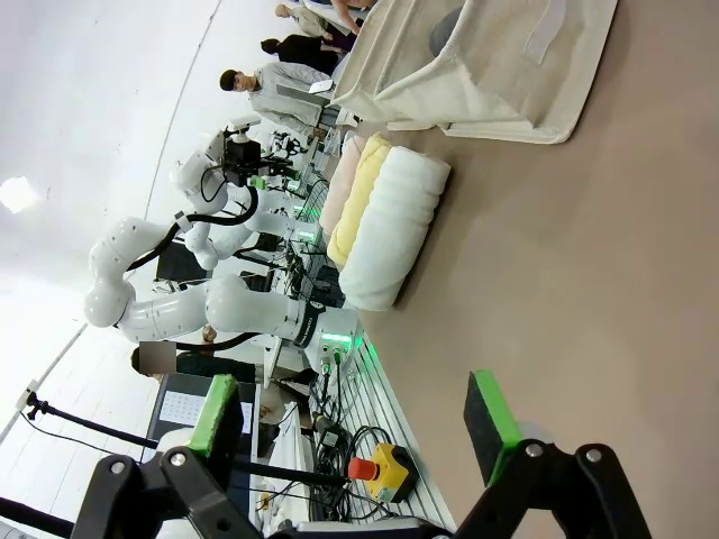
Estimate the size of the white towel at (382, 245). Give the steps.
True span ≈ 20.8 cm
Edge pixels: (354, 306), (424, 155)
Span in the image = sqrt((424 - 354)^2 + (306 - 155)^2) = 166 px
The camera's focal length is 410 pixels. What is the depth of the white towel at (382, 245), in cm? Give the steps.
Distance from the camera = focal length * true span / span in the image = 410 * 20.8 / 166 = 51.4 cm
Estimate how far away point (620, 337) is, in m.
0.214
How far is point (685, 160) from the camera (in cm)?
18.9
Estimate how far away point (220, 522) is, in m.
0.084
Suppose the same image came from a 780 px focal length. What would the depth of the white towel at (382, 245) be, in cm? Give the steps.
Distance from the camera = focal length * true span / span in the image = 780 * 20.8 / 166 = 97.7 cm
